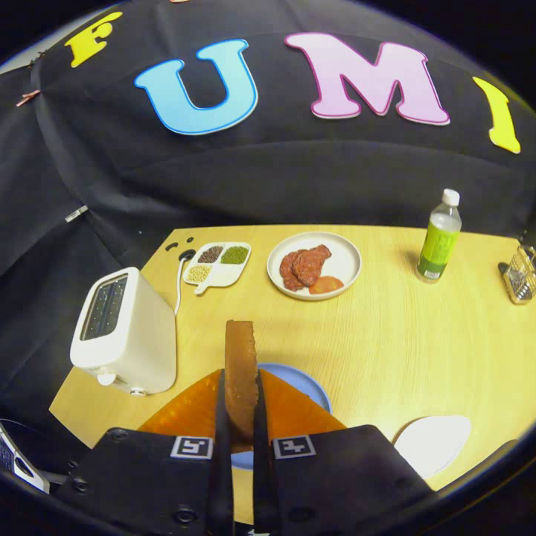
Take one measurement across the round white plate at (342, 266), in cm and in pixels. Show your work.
Real span ≈ 20.7 cm
Opposite edges: (266, 266), (361, 266)
Apparent span = 361 - 266 = 95 px
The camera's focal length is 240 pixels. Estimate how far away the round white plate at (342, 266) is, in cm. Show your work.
Depth = focal length × real span / apparent span = 240 × 20.7 / 95 = 52.3 cm
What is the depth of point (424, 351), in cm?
30.8
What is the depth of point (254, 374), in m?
0.114
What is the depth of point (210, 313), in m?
0.506
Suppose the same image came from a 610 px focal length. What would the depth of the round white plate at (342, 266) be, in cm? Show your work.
Depth = focal length × real span / apparent span = 610 × 20.7 / 95 = 132.9 cm
